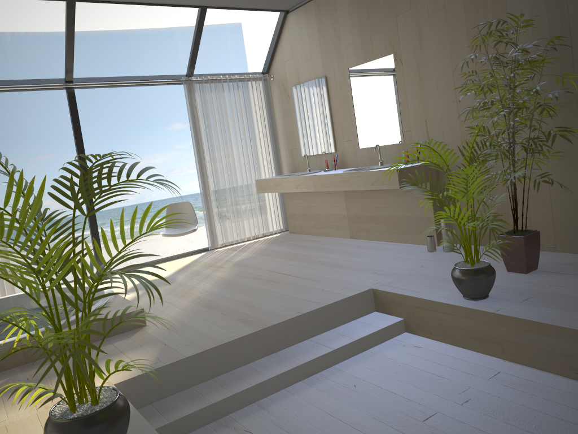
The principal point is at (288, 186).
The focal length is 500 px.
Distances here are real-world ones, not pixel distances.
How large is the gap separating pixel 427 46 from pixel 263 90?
2533 mm

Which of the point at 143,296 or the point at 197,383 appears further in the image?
the point at 143,296

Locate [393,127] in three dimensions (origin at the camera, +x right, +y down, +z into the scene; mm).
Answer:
(1040, -594, 4991)

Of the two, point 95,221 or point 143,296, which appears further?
point 95,221

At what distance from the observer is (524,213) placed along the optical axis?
399cm

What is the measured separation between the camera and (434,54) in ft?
14.6

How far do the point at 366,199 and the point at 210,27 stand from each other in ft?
41.5

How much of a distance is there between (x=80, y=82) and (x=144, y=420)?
4143 mm

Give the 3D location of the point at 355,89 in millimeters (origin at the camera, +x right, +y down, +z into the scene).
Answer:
(715, -1040, 5341)

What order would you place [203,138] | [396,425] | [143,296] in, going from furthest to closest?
[203,138] > [143,296] > [396,425]

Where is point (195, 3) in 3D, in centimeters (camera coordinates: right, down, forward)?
(-100, -195, 532)

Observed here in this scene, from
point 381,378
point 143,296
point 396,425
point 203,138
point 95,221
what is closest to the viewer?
point 396,425

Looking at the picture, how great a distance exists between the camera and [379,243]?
5.09 m

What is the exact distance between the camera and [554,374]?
8.34 ft

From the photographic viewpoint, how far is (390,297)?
344 cm

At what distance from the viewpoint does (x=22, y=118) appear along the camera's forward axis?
1417 cm

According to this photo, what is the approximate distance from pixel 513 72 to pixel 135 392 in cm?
310

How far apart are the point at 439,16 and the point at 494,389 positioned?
3.12m

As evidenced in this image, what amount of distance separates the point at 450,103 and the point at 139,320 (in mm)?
3107

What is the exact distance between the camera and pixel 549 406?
2.27 m

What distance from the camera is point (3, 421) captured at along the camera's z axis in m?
2.32

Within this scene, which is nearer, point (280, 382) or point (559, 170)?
point (280, 382)

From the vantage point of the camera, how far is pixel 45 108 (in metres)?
14.5
